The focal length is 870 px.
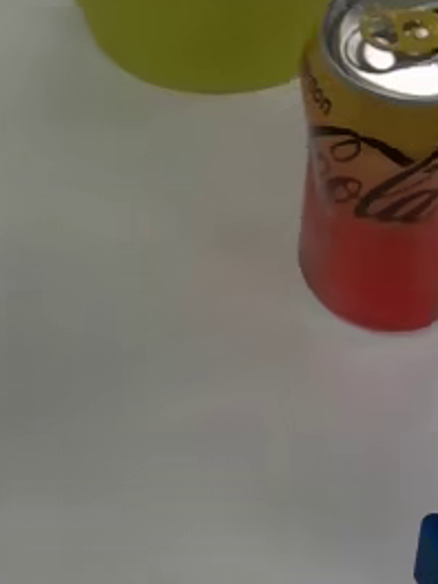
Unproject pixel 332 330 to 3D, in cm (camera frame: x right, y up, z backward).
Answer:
(4.0, -1.4, -32.5)

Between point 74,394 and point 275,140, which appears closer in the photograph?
point 74,394

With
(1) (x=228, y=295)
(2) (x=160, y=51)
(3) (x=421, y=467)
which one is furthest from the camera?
(2) (x=160, y=51)

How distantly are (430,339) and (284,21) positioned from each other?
0.141 meters

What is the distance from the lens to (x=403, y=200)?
250 mm

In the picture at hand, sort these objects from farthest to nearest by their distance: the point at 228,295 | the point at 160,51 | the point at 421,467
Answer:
the point at 160,51 > the point at 228,295 > the point at 421,467

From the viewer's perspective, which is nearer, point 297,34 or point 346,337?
point 346,337

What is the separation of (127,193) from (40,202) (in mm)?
38

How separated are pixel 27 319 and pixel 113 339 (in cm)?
3.7

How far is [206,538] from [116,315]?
0.094 meters

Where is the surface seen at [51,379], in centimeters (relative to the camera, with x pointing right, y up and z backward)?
(-6.3, -3.3, -32.3)

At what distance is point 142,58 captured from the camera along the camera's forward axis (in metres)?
0.390

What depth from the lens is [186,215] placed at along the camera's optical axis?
0.360m

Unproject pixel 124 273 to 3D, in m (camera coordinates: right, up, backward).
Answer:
(-0.038, 0.008, -0.347)

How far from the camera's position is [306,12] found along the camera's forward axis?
361 mm

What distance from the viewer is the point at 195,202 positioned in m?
0.363

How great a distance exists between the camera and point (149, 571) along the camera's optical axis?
281mm

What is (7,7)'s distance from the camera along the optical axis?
1.448ft

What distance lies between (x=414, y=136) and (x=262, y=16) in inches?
5.83

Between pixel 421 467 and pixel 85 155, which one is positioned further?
pixel 85 155

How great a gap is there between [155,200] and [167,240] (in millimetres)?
22

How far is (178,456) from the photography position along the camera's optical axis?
0.303 m

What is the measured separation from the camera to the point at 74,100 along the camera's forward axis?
40.1 cm
